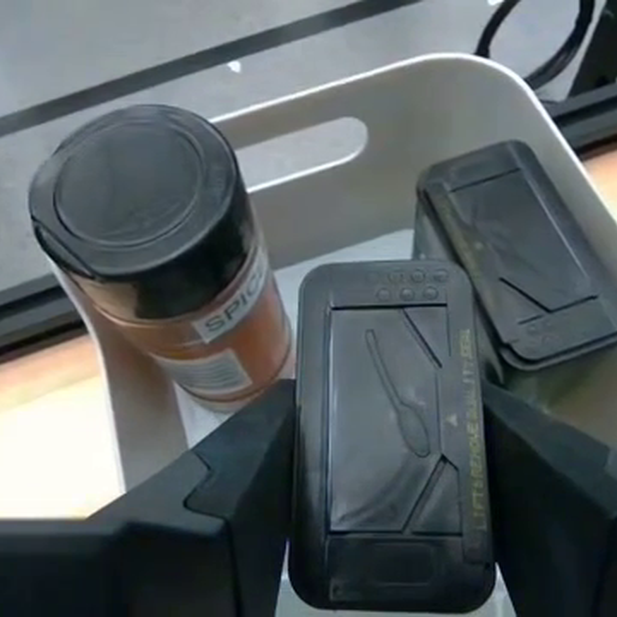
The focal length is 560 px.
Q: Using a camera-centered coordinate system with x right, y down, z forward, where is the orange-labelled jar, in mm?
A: (-35, -17, 108)
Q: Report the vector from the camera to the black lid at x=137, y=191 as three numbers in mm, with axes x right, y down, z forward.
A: (-37, -25, 111)
